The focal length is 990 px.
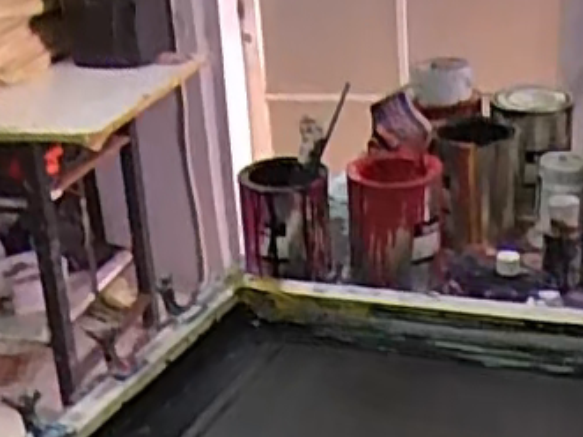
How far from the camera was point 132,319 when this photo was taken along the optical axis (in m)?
2.88

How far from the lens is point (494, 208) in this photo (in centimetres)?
129.7

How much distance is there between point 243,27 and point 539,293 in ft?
6.21

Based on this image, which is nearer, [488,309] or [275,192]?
[488,309]

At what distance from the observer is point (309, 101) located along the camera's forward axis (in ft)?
9.51

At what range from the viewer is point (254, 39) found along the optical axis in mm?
2922

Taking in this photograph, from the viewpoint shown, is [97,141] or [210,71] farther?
[210,71]

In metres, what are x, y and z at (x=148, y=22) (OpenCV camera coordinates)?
(-0.364, -0.501, 2.526)

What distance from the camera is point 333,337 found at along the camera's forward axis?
108.1cm

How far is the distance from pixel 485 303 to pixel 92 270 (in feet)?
5.79

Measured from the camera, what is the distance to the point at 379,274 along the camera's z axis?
120.6 centimetres

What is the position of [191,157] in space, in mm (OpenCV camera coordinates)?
(-281, -170, 2763)

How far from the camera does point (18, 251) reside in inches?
104.18

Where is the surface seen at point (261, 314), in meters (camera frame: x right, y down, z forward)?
(-0.034, 0.109, 1.125)

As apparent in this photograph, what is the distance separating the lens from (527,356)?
1003mm

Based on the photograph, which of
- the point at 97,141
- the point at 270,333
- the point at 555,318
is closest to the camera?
the point at 555,318

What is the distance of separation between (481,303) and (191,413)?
1.061 feet

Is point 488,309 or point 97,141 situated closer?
point 488,309

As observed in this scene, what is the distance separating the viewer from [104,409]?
0.94 metres

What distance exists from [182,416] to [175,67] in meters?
1.76

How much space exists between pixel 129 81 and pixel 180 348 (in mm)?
1644

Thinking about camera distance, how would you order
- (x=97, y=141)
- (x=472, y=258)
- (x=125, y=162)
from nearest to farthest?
(x=472, y=258) → (x=97, y=141) → (x=125, y=162)

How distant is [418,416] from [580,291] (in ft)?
0.97
